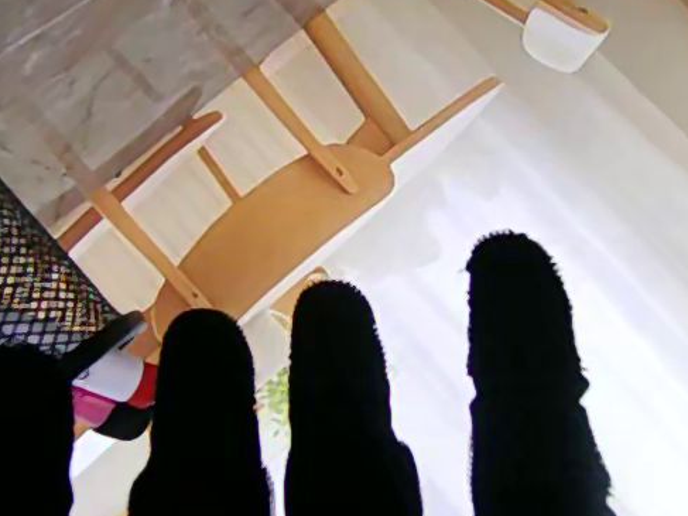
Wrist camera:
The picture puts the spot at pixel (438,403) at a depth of 45cm.
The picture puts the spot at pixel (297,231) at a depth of 47cm.
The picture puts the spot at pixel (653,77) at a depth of 49cm.
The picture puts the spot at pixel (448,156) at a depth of 48cm.
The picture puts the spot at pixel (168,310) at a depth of 48cm.
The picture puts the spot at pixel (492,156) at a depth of 48cm.
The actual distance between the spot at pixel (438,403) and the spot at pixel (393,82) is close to 20cm.
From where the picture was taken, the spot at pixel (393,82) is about 49cm away.
